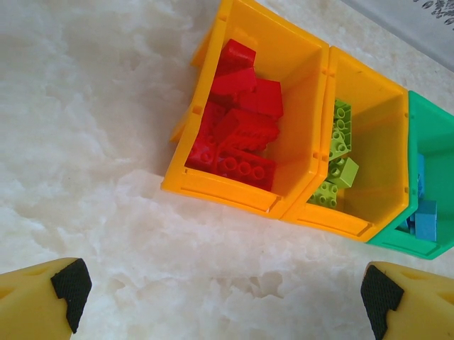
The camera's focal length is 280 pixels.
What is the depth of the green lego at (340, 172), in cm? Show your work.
True span ≈ 3.4 cm
Edges: (336, 184), (347, 158)
Apparent span = √((347 - 336)² + (184 - 158)²) = 28 px
Distance from the camera = focal length × true span / apparent span = 280 × 3.4 / 28 = 34.0 cm
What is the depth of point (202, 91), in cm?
21.4
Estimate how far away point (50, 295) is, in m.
0.075
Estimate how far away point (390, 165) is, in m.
0.314
